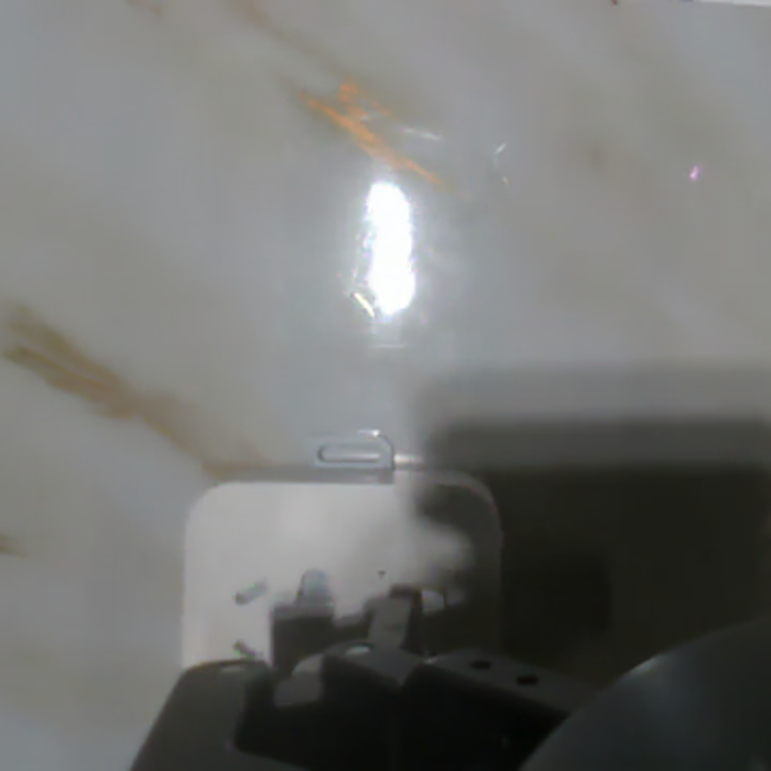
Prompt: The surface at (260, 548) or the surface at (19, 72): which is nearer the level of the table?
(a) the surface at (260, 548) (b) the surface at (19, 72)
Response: (b) the surface at (19, 72)

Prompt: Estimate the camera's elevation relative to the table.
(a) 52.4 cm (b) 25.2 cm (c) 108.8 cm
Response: (b) 25.2 cm

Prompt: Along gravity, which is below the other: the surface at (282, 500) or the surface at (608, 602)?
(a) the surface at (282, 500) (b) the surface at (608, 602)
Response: (b) the surface at (608, 602)

